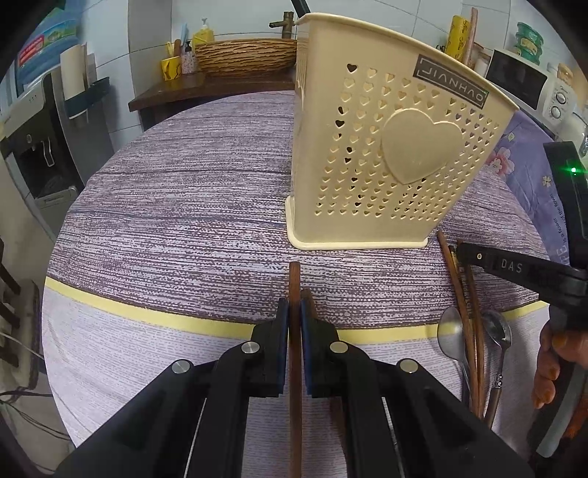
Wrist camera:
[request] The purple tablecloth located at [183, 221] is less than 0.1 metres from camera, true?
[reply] no
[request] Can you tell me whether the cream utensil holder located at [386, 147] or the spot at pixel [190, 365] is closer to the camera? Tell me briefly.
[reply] The spot at pixel [190, 365], I think.
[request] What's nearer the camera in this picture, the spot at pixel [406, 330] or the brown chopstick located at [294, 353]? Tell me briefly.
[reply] The brown chopstick located at [294, 353], it seems.
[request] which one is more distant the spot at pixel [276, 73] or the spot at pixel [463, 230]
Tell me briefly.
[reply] The spot at pixel [276, 73] lies farther out.
